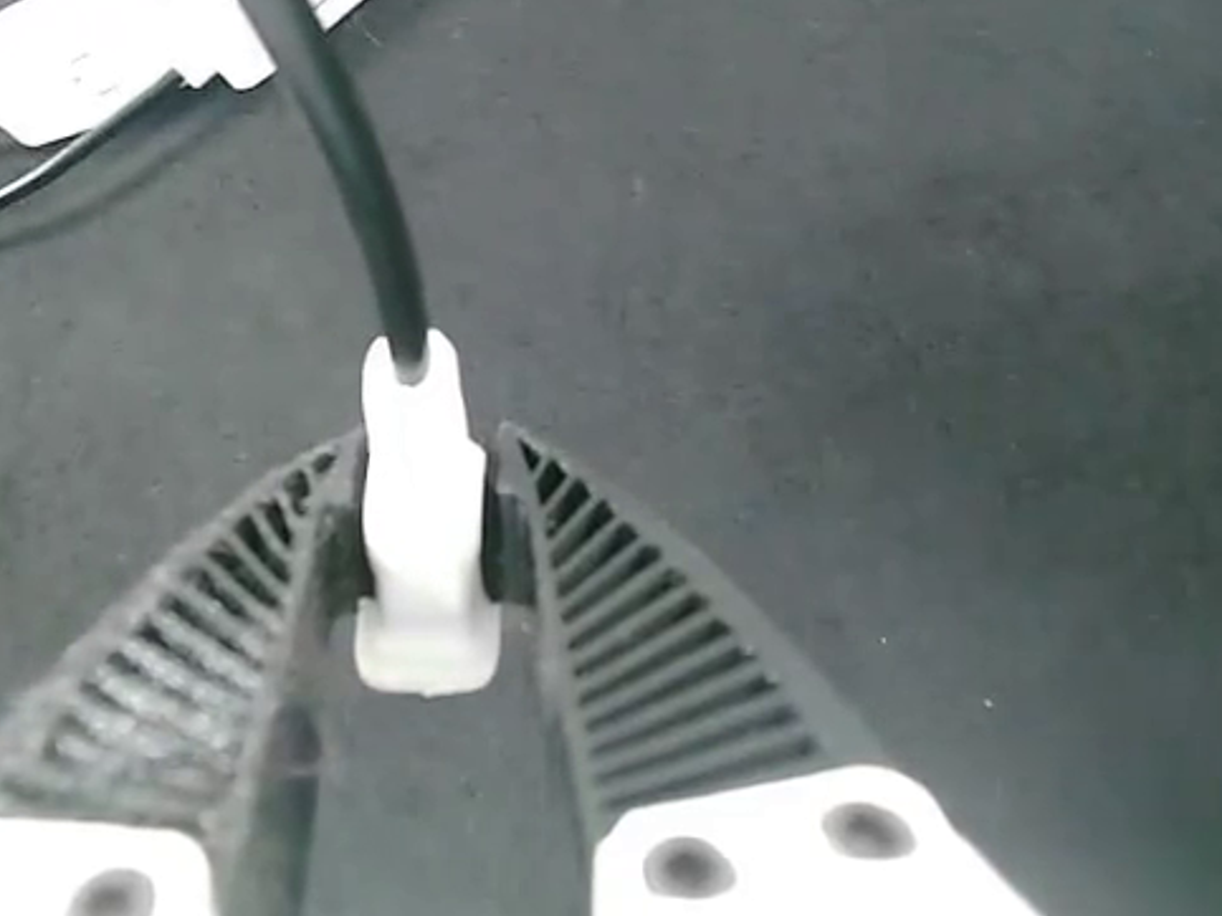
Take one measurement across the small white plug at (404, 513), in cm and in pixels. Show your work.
Actual size ≈ 1.3 cm
Endpoints: (363, 513), (481, 513)
Size in pixels = 481 - 363 = 118 px
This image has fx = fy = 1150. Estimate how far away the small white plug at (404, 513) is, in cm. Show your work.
Depth = focal length * actual size / size in pixels = 1150 * 1.3 / 118 = 12.7 cm
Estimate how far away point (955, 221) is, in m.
0.224
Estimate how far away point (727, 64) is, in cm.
24.8
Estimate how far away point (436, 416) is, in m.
0.123
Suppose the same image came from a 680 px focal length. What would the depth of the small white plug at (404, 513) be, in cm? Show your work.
Depth = focal length * actual size / size in pixels = 680 * 1.3 / 118 = 7.5 cm
